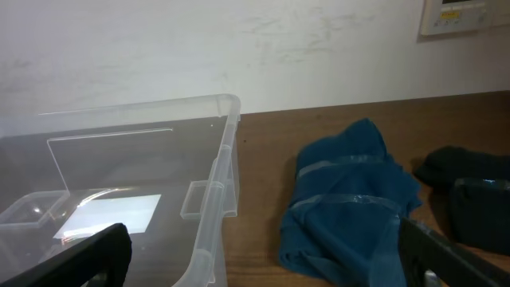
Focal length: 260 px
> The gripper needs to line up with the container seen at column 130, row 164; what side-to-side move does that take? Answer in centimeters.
left by 19
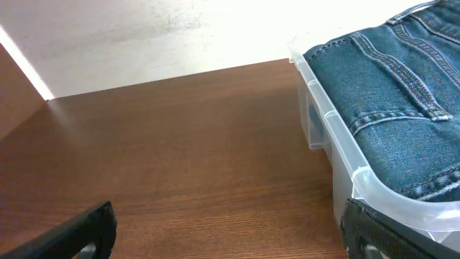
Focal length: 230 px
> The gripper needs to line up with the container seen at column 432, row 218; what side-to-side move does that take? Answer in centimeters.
right by 9
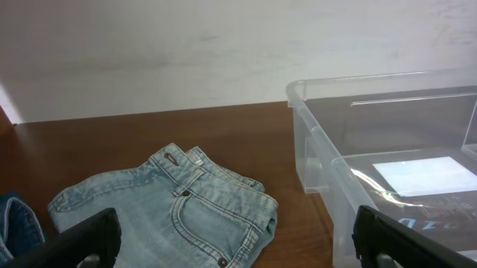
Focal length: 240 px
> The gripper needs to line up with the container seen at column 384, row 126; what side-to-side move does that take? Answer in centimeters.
right by 23
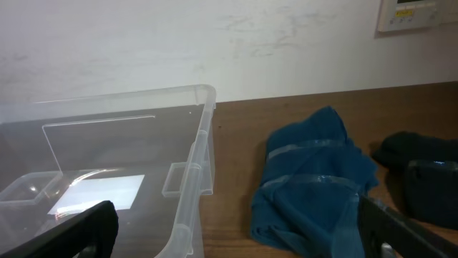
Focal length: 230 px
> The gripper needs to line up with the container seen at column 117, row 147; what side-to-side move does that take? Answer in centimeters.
left by 19
